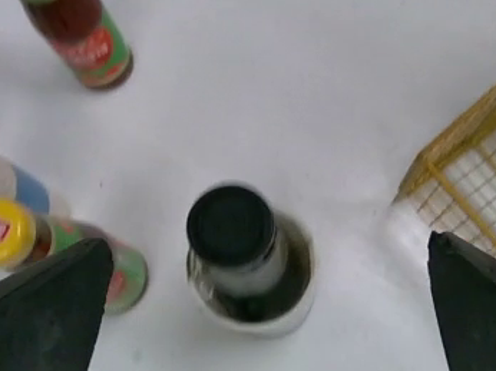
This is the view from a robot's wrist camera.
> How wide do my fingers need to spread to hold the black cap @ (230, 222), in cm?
Best guess: 3 cm.
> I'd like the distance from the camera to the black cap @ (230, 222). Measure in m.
Somewhere near 0.20 m.
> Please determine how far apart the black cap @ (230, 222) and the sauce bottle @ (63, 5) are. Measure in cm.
About 26 cm apart.
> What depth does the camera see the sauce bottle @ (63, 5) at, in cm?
It's 38 cm away.
